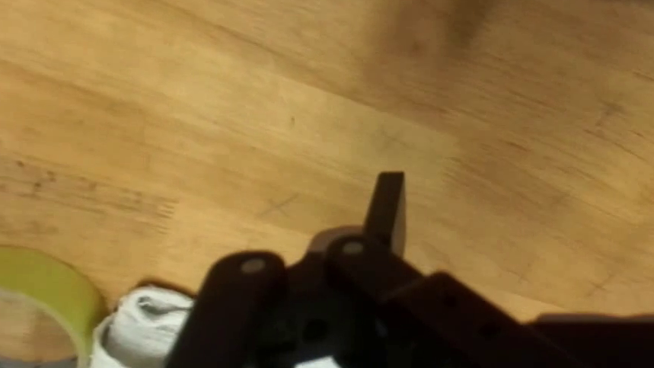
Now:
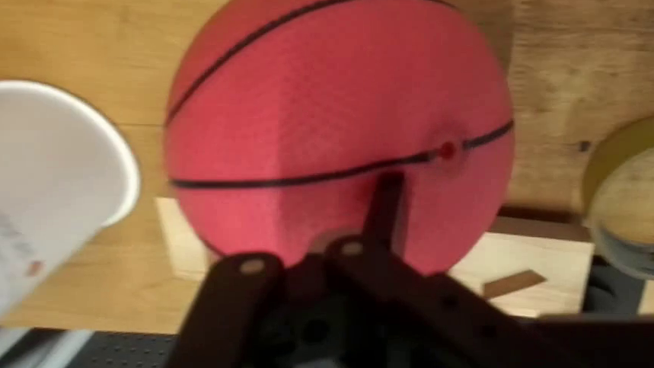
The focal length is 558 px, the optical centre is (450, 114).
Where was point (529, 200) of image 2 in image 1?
out of view
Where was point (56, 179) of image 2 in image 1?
out of view
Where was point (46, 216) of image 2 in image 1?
out of view
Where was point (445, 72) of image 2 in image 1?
out of view
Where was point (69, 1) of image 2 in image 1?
out of view
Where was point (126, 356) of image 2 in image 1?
out of view
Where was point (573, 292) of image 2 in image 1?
out of view
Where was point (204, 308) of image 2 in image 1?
on the gripper
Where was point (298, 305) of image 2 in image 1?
on the gripper
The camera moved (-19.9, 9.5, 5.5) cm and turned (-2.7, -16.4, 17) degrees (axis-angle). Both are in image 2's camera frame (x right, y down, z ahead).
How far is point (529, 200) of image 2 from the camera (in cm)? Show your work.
In image 1: out of view, so can't triangulate
Depth by eye ≈ 28.5 cm
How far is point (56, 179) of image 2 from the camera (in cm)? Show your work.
In image 1: out of view, so can't triangulate
Depth by eye ≈ 24.2 cm
